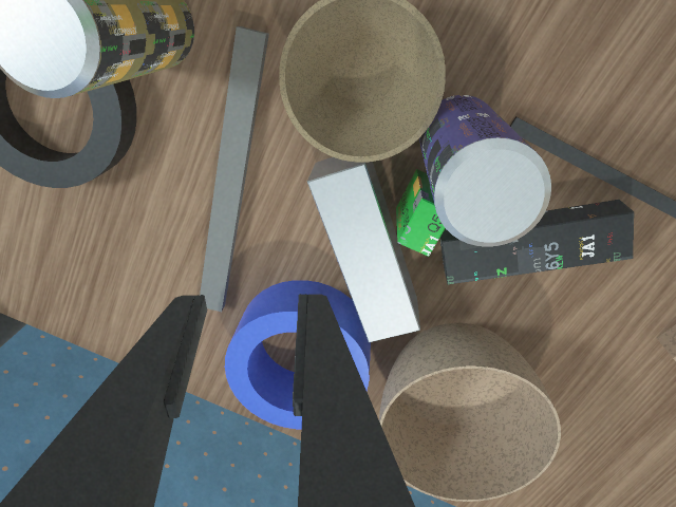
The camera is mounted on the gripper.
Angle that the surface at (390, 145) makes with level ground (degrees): 69
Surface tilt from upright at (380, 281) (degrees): 90
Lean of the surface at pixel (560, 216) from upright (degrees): 0
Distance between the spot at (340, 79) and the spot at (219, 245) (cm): 15.4
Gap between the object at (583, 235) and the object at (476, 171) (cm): 4.0
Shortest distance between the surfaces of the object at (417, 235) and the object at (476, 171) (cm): 0.7
